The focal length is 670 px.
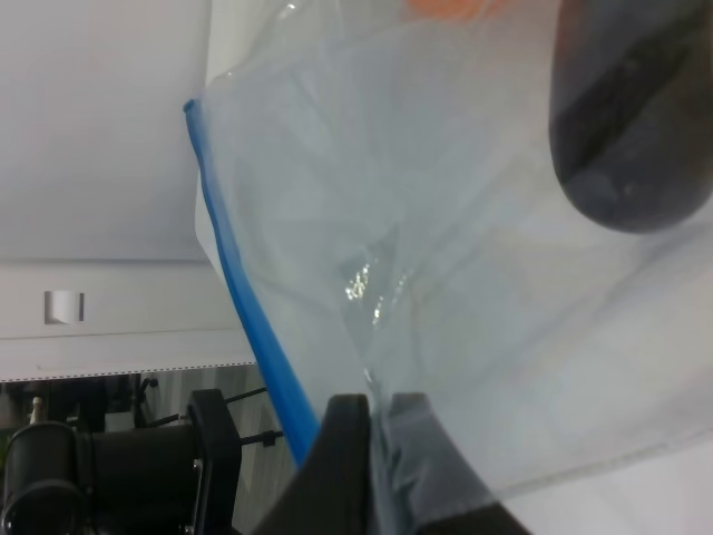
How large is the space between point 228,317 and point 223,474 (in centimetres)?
103.5

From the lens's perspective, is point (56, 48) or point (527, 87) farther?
point (56, 48)

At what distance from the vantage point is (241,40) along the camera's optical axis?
2.266 feet

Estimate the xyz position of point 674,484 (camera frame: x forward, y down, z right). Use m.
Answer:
(0.232, 0.073, 0.110)

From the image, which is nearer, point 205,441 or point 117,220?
point 205,441

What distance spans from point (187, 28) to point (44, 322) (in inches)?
37.66

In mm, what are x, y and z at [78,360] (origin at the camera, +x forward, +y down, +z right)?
(1577, 207, -641)

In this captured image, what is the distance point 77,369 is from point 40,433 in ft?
3.61

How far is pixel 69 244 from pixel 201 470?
0.45 meters

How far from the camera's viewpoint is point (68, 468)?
0.55 meters

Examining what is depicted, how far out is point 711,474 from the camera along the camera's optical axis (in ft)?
0.72

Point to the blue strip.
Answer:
[240, 302]

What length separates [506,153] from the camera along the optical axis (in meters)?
0.32

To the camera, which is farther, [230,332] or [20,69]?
[230,332]

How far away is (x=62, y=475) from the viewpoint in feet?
1.76

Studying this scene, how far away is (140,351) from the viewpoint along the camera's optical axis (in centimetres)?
160.3

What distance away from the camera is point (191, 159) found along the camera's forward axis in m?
0.89

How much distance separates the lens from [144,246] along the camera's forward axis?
0.93 meters
